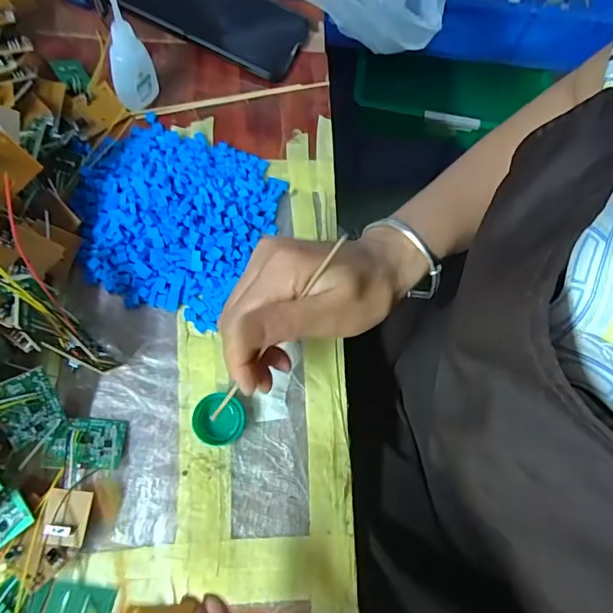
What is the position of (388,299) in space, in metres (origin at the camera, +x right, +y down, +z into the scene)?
(0.045, -0.004, 0.262)

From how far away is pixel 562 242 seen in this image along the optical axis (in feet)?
0.56

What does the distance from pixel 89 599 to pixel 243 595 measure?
98 millimetres

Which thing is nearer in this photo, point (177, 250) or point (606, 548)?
point (606, 548)

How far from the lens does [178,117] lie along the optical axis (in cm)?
39.4

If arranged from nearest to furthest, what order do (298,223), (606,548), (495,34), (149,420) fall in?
(606,548), (149,420), (298,223), (495,34)

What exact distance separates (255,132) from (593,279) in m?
0.29

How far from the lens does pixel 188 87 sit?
41.3 centimetres

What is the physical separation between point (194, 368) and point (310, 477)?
0.10m

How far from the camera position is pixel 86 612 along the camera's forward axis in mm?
208

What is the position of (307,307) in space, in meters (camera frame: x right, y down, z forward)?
(0.000, 0.000, 0.236)

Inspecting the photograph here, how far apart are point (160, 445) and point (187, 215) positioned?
0.520 ft

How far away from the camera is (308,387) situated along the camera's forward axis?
1.056 ft

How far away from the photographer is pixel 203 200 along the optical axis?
34.4 cm

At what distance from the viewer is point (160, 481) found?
0.967 ft

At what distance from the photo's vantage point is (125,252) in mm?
332

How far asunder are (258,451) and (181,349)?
8.7cm

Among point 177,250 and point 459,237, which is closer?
point 459,237

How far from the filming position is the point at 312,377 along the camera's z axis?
32.5cm

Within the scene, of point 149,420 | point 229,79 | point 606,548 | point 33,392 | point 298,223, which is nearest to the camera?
point 606,548

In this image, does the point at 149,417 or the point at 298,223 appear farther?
the point at 298,223

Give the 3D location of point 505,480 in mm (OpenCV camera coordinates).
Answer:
(93, 82, 221)

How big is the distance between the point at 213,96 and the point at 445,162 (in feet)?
2.41
